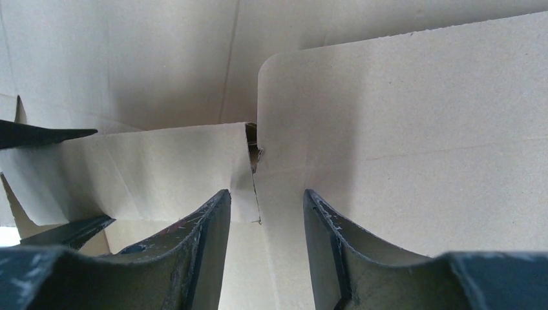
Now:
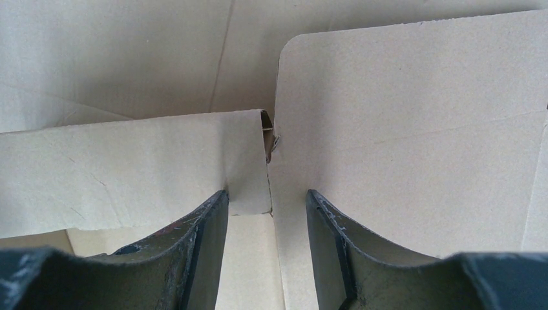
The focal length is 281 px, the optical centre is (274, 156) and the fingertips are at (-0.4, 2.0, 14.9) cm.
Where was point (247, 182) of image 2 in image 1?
[236, 190]
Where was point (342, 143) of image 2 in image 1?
[329, 158]
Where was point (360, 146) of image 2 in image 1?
[349, 162]
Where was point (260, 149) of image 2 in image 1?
[246, 159]
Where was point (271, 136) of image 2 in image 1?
[256, 148]
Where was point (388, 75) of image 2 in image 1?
[376, 90]
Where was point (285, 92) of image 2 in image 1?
[266, 108]
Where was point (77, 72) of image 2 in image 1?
[112, 95]
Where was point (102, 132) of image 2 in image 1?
[118, 141]
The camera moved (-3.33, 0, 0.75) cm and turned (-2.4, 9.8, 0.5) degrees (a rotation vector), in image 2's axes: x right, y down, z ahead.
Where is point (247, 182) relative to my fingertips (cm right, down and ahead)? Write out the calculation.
Same point in image 1: (236, 190)
Lens distortion: small
Without the rotation = (236, 190) rotated by (2.4, -9.8, -0.5) degrees = (186, 180)
Shift in x = 186 − 247 = -61 px
Pixels from centre = 186 − 274 = -88 px
Depth = (focal length × move right − pixels from centre × move ahead) ÷ shift = (281 × (-3.33) − (-88) × 0.75) ÷ (-61) = (-935.73 − (-66)) ÷ (-61) = -869.73 ÷ (-61) = 14.3 cm
Right of the camera = (x − centre x) × depth ÷ focal length = (247 − 274) × 14.3 ÷ 281 = -1.4 cm
Down from the camera = (y − centre y) × depth ÷ focal length = (182 − 156) × 14.3 ÷ 281 = 1.3 cm
From the fingertips = (right, down, depth) − fingertips = (-1.4, 1.3, 14.3) − (-0.4, 2.0, 14.9) = (-1.0, -0.7, -0.6) cm
Between the fingers? yes
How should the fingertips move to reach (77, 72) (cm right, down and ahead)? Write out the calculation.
Same point in image 1: (112, 95)
Lens distortion: small
Without the rotation = (112, 95) rotated by (2.4, -9.8, -0.5) degrees = (37, 76)
Shift in x = 37 − 77 = -40 px
Pixels from centre = 37 − 274 = -237 px
Depth = (focal length × move right − pixels from centre × move ahead) ÷ shift = (281 × (-3.33) − (-237) × 0.75) ÷ (-40) = (-935.73 − (-177.75)) ÷ (-40) = -757.98 ÷ (-40) = 18.9 cm
Right of the camera ≈ -13.4 cm
Down from the camera ≈ -5.8 cm
From the fingertips = (right, down, depth) − fingertips = (-13.4, -5.8, 18.9) − (-0.4, 2.0, 14.9) = (-13.0, -7.8, 4.0) cm
Between the fingers? no
